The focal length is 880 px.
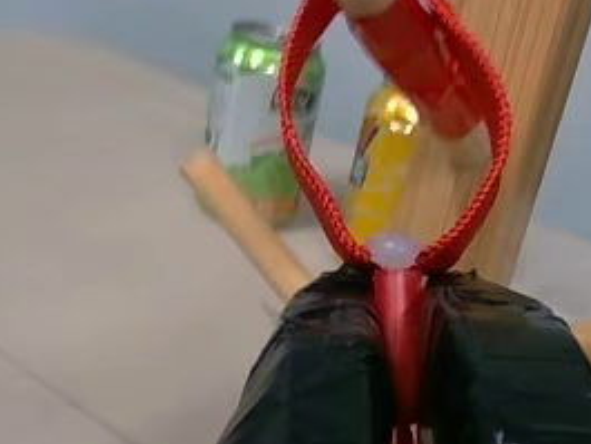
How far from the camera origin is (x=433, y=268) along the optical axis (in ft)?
0.319

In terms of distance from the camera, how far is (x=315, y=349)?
0.246 ft

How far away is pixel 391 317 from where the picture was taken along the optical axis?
0.090 m

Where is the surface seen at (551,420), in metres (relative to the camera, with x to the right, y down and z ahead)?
(0.019, 0.015, 0.065)

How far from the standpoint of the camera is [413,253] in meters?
0.099

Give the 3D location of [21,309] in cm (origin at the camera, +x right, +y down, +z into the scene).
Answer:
(-12.4, 3.9, 39.7)

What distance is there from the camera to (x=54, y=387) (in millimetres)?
347

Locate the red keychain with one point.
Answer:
[496,150]

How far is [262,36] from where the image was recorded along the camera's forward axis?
486 millimetres

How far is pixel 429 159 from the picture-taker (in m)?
0.155

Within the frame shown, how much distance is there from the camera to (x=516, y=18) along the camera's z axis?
0.148 meters
